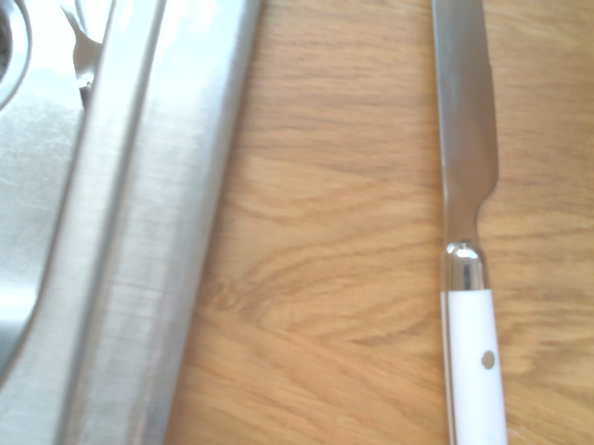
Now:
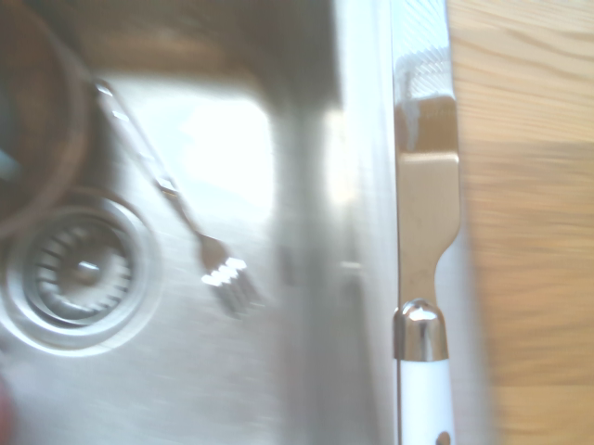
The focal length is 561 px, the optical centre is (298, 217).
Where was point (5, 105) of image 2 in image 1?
out of view
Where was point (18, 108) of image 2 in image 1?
out of view
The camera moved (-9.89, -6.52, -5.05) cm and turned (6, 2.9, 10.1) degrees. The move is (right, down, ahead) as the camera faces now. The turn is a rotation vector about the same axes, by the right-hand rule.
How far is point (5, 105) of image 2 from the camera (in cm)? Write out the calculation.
In image 1: out of view, so can't triangulate
Depth by eye: about 40.3 cm
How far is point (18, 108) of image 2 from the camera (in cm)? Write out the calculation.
In image 1: out of view, so can't triangulate
Depth by eye: about 40.8 cm
